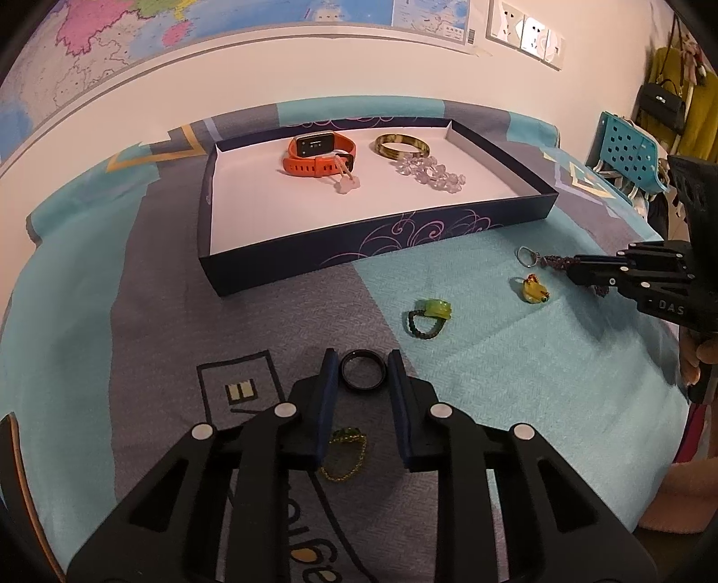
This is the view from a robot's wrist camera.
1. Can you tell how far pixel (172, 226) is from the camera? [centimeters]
I'd say 18.4 centimeters.
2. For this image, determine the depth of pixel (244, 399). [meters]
It's roughly 0.112 meters from the lens.
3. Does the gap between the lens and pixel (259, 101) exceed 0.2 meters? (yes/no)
yes
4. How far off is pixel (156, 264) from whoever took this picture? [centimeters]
I'd say 15.8 centimeters.
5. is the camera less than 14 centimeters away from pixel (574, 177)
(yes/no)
no
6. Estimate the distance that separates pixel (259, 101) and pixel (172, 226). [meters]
roughly 0.210 meters
